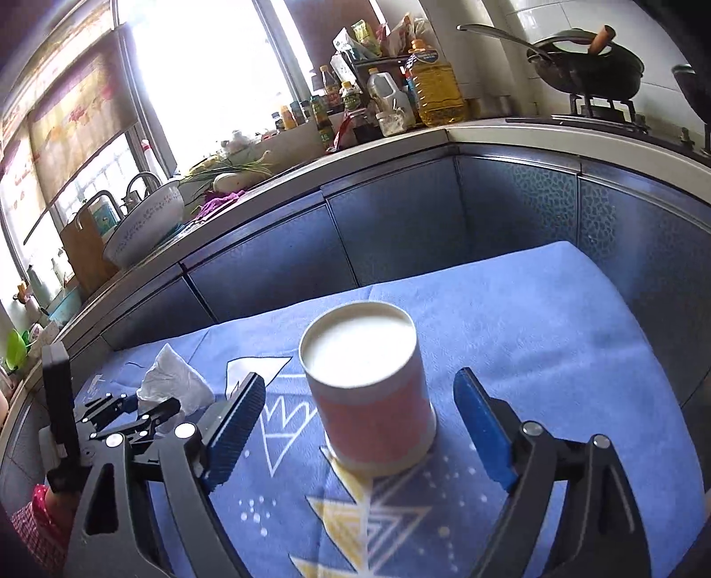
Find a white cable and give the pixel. not in the image
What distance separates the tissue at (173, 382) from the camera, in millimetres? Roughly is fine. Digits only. 205
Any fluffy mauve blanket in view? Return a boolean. false
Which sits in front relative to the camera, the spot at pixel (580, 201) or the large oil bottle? spot at pixel (580, 201)
